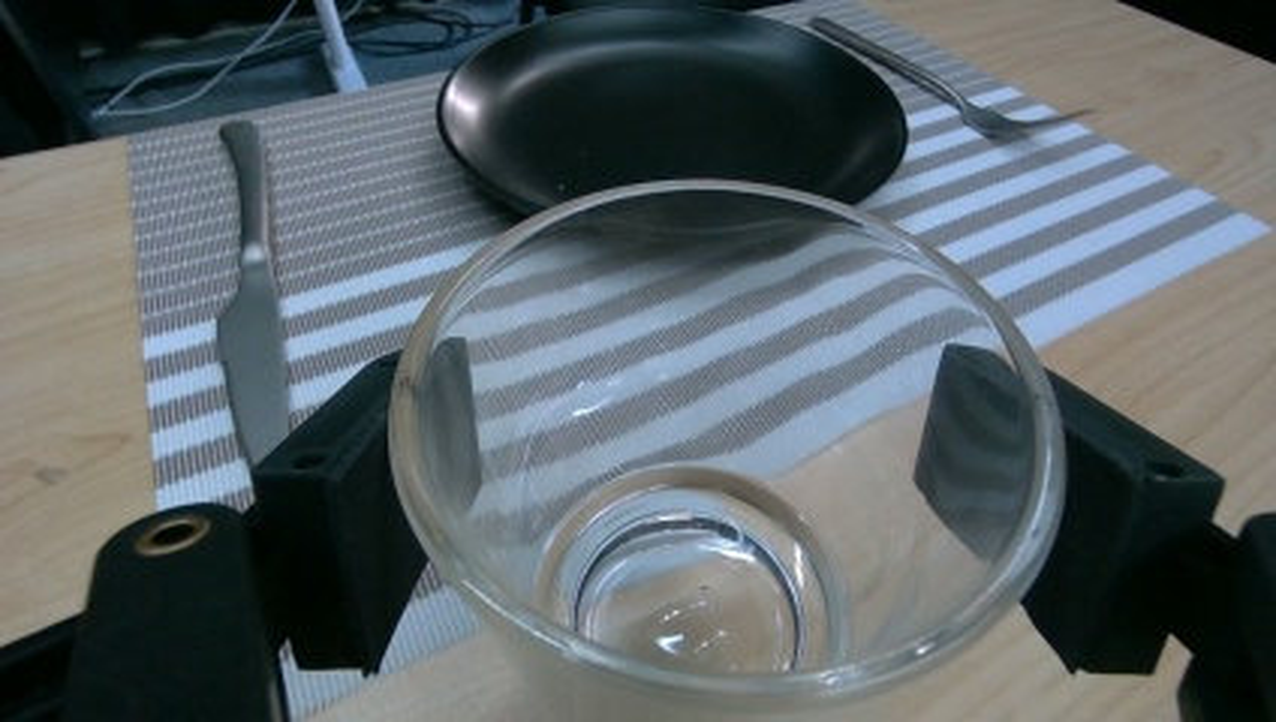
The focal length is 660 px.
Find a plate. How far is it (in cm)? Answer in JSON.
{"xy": [618, 97], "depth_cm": 33.2}
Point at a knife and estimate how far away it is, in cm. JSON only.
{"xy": [251, 326], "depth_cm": 23.0}
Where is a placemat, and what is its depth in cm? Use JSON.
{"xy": [1069, 224], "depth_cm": 29.0}
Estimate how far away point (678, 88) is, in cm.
34.0
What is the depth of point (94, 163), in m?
0.298
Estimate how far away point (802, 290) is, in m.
0.112
